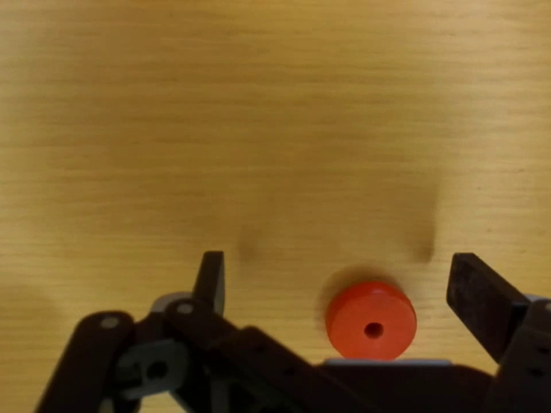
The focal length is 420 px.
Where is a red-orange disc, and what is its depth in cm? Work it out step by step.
Pixel: (370, 314)
Edge pixels: (326, 318), (416, 322)
Apparent span = √((416 - 326)² + (322 - 318)²) = 90 px
Physical span ≈ 3.6 cm
Distance from the camera = focal length · physical span / apparent span = 420 · 3.6 / 90 = 16.8 cm
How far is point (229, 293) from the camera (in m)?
0.179
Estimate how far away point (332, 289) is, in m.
0.178
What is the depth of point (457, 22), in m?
0.140
